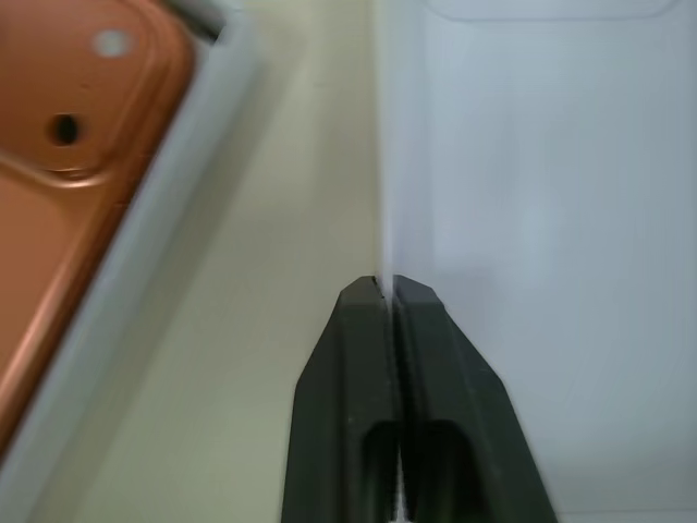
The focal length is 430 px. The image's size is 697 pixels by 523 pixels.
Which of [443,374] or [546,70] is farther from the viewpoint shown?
[546,70]

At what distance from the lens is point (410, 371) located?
6.6cm

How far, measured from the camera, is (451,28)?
11.7 centimetres

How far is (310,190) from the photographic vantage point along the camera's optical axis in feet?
0.39

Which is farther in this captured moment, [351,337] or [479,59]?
[479,59]

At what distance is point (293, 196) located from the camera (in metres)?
0.12

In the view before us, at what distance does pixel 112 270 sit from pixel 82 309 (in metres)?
0.01

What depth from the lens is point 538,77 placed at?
117 millimetres

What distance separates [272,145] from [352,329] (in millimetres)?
69

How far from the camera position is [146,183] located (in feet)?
0.31

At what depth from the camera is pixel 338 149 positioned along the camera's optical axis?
0.396 ft

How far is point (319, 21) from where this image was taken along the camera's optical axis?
121 millimetres

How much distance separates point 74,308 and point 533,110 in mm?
123

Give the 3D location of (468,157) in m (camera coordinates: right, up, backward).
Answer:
(0.034, 0.028, -0.115)

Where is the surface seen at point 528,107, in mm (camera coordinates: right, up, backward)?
(51, 42, -117)

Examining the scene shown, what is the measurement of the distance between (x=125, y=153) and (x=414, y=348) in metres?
0.07

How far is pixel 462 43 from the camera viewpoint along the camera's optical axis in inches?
4.61

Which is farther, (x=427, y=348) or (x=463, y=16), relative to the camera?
(x=463, y=16)

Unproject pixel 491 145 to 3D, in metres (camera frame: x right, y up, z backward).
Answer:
(0.040, 0.031, -0.116)

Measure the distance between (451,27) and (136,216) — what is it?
0.10 m

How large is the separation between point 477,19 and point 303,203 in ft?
0.23
